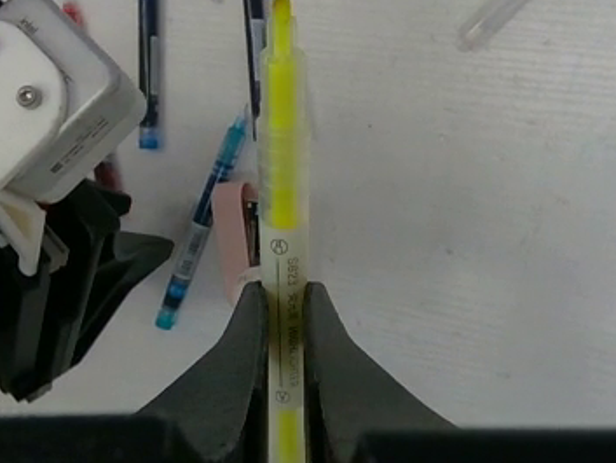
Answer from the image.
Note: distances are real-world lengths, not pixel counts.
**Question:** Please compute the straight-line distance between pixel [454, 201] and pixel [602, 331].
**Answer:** The estimated distance from pixel [602, 331] to pixel [454, 201] is 8.5cm.

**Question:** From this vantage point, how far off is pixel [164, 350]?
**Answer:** As far as I can tell, pixel [164, 350] is 36.4cm from the camera.

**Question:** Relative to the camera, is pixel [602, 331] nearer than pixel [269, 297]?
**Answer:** no

